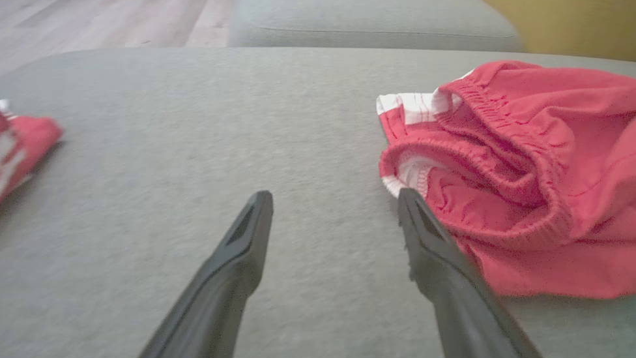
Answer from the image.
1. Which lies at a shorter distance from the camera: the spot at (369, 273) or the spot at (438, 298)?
the spot at (438, 298)
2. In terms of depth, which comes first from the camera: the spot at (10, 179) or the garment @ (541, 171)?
the garment @ (541, 171)
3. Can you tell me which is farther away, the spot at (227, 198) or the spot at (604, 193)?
the spot at (227, 198)
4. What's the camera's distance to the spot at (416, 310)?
15 centimetres
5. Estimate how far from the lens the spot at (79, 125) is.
24 centimetres
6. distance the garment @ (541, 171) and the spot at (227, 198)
16 centimetres
